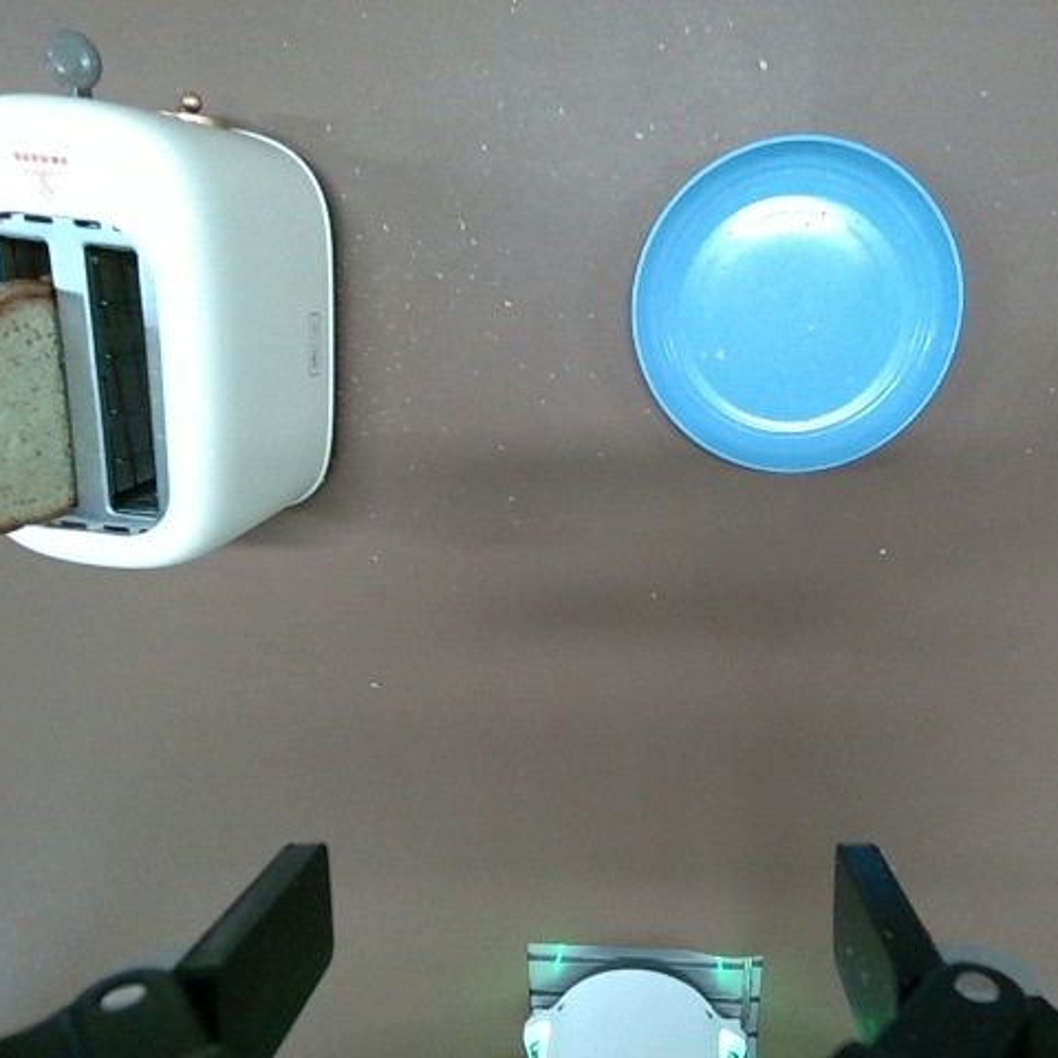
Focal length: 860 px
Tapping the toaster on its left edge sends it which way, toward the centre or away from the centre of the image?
Toward the centre
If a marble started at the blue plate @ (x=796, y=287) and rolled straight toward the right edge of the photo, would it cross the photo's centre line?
No
